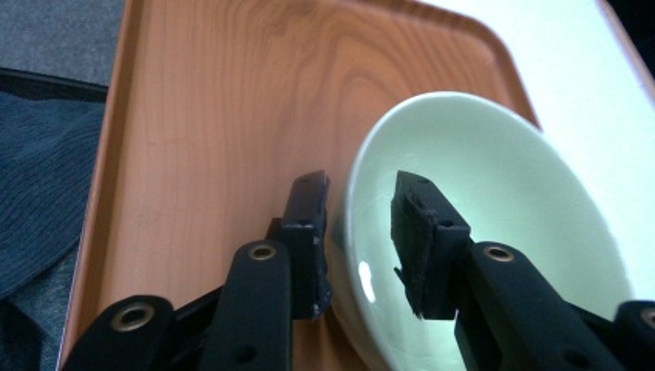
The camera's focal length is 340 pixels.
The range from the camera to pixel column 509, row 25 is 32.0 centimeters.
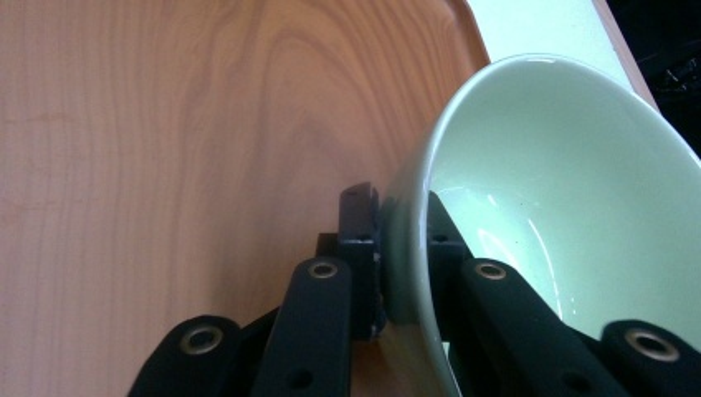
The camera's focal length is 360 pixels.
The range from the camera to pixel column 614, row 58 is 37.9 centimeters.
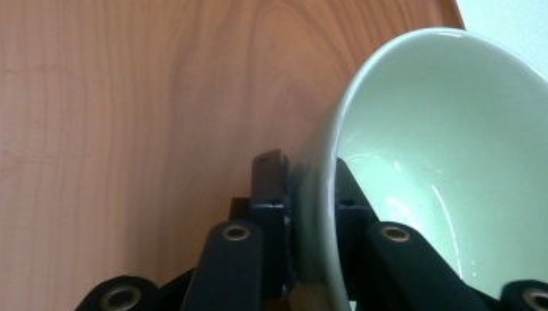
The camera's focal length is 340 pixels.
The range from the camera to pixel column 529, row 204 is 12.1 centimeters.
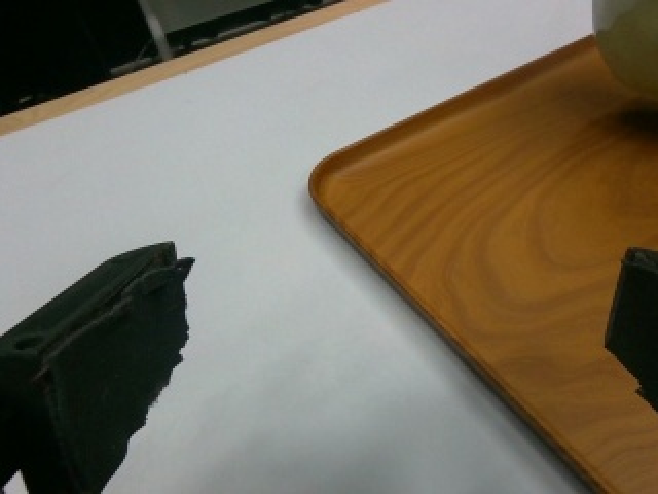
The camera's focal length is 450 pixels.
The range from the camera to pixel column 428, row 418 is 17.6 centimeters.
